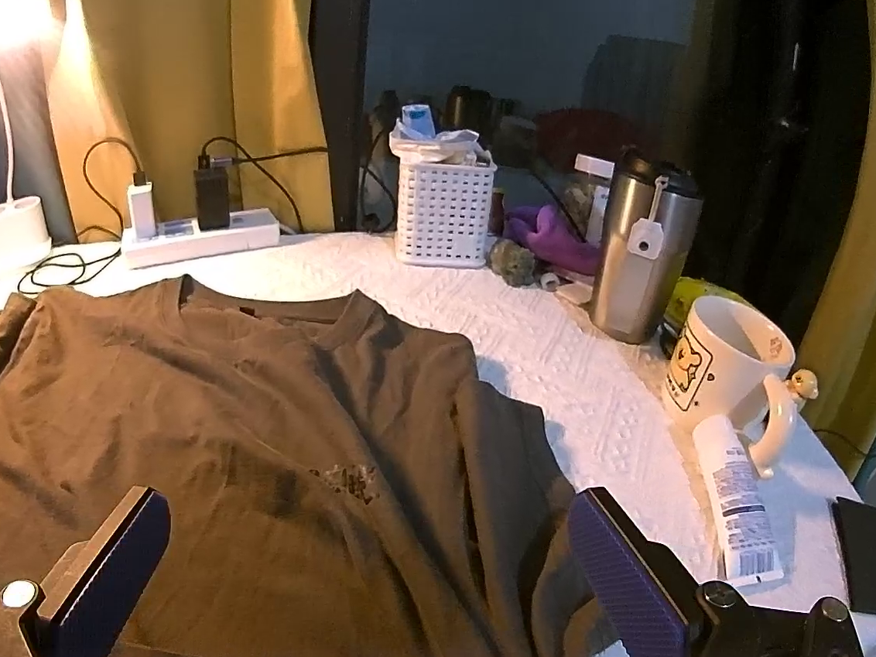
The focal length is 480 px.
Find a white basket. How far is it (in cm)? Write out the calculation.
Location: (444, 201)
Opposite edges: (397, 211), (489, 216)
Size in pixels = sqrt((489 - 397)^2 + (216 - 211)^2) = 92 px
Actual size: about 9.7 cm
Depth = focal length * actual size / size in pixels = 480 * 9.7 / 92 = 50.6 cm
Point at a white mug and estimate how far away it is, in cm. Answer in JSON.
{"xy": [732, 361], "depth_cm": 25.8}
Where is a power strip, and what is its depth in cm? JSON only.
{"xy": [255, 229], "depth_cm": 53.1}
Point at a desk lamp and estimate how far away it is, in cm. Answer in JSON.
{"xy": [18, 236], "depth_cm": 48.2}
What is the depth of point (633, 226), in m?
0.33
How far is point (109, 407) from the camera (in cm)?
30.3
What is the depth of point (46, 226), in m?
0.52
